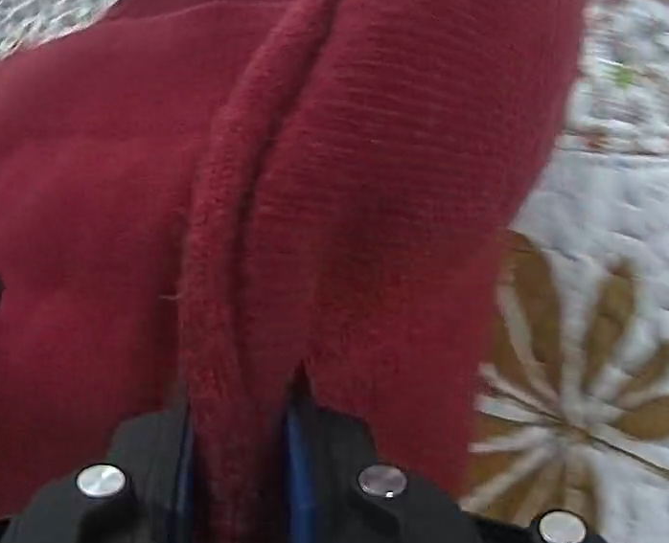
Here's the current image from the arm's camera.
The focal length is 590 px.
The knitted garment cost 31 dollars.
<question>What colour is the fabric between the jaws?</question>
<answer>The fabric is dark red.</answer>
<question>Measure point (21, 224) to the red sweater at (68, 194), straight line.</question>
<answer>Straight line: 34 mm.</answer>
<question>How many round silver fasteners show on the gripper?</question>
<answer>There are three round silver fasteners.</answer>
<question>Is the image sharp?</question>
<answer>No, the image is rather soft and blurry.</answer>
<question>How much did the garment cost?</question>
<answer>31 dollars</answer>
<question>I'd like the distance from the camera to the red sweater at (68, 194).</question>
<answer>It's roughly 270 mm from the lens.</answer>
